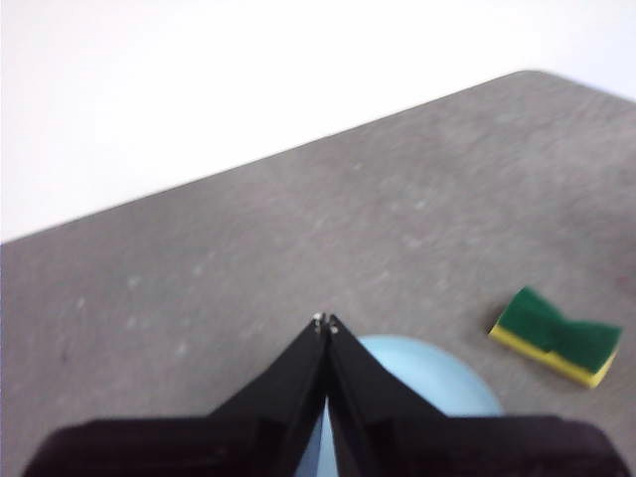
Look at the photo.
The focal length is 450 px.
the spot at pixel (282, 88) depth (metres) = 0.775
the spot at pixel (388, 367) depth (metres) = 0.460
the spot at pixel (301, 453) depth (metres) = 0.087
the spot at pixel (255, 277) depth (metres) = 0.584
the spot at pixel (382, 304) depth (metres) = 0.537
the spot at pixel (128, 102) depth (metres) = 0.658
